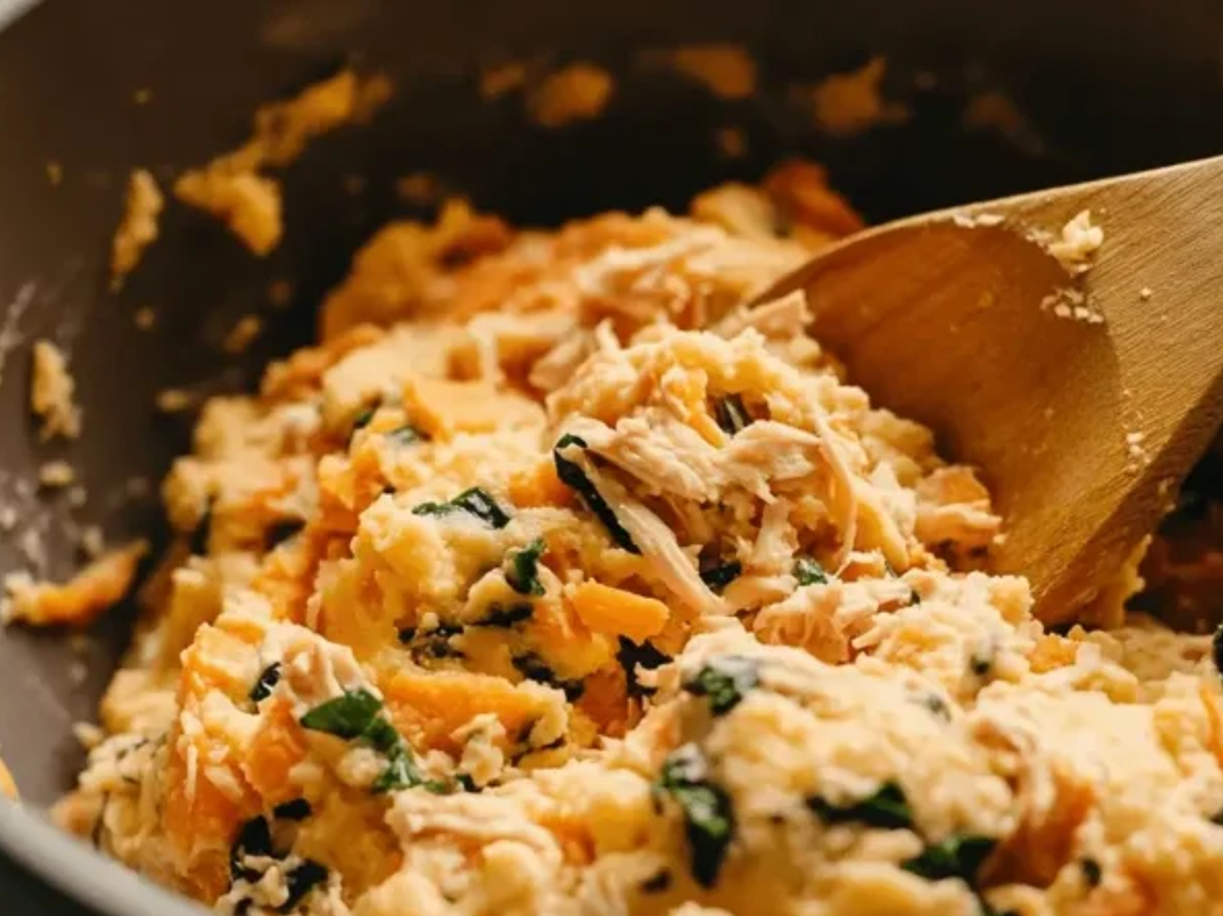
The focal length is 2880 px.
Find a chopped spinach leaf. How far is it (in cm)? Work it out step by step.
Location: (698, 811)
Endpoints: (681, 747), (716, 884)
Size in pixels = √((716 − 681)² + (884 − 747)²) = 141 px
Real size ≈ 1.8 cm
Depth = focal length × real size / size in pixels = 2880 × 1.8 / 141 = 36.8 cm
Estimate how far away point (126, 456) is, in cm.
50.6
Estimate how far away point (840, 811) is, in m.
0.370
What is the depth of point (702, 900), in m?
0.370
